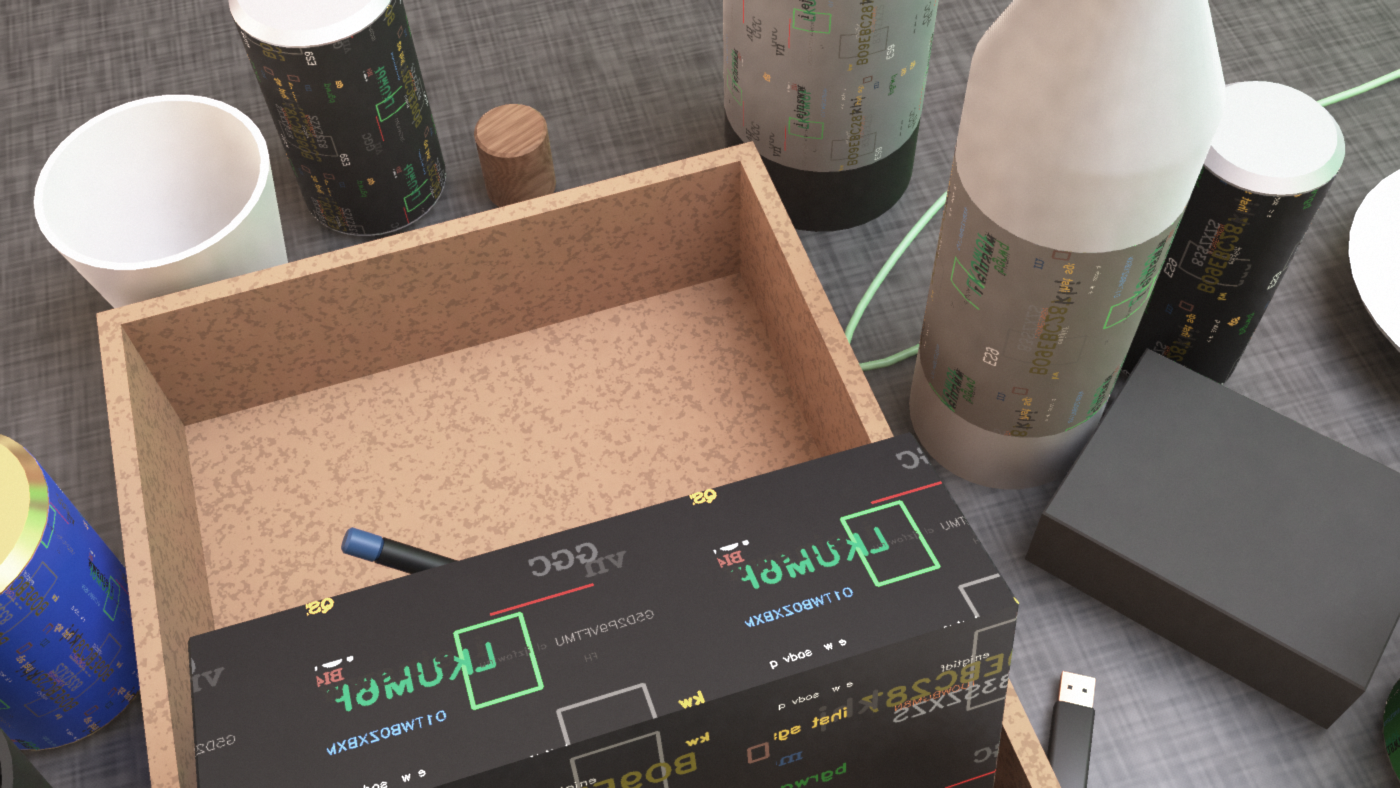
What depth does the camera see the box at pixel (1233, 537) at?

50.6 cm.

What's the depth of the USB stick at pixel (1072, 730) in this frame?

50.0 cm.

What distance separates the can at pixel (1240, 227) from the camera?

49.0 cm.

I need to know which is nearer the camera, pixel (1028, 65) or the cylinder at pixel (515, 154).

Pixel (1028, 65).

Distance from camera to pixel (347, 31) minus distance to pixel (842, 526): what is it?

19.3 cm.

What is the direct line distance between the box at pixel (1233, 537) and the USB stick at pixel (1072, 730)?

9.0 cm.

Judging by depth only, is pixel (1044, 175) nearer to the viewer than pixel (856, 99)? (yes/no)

Yes.

